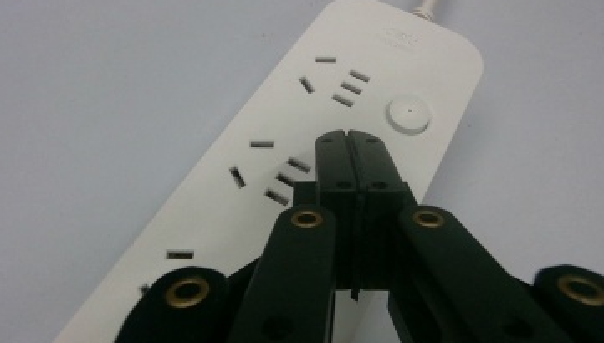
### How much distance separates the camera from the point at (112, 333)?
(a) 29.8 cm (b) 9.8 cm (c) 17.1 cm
b

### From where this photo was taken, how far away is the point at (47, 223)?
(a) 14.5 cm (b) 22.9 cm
a

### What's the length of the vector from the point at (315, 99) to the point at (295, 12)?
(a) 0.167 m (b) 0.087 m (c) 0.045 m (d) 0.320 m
b

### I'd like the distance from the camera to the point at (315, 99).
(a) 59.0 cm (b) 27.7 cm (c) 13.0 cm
c

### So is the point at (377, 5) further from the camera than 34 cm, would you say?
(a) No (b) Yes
a

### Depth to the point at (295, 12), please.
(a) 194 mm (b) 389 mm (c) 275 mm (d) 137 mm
a

